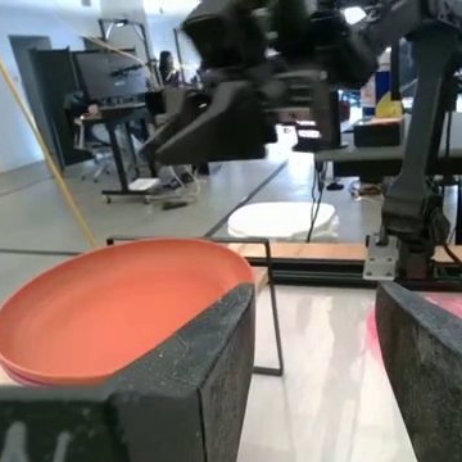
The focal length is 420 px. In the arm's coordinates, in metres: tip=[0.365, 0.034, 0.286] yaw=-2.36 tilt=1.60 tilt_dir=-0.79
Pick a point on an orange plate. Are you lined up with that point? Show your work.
Orange plate: pixel (100, 308)
Spot straight below the gripper: below the image
Error right in the image ≈ -0.179 m
Error up in the image ≈ 0.223 m
Image right, in the arm's axes = (cos(yaw), sin(yaw)) = (cos(-2.36), sin(-2.36)) = (-0.710, -0.704)
Image up, in the arm's axes = (-sin(yaw), cos(yaw)) = (0.704, -0.710)
Move = error right * image right + error up * image up = -0.179 * (-0.710, -0.704) + 0.223 * (0.704, -0.710) = (0.284, -0.032) m
Target = tip + move = (0.365, 0.034) + (0.284, -0.032) = (0.649, 0.002) m
Length of the move = sqrt(0.284^2 + (-0.032)^2) = 0.286 m
Lined up (within 0.02 m)? 0.286 >= 0.02, so no
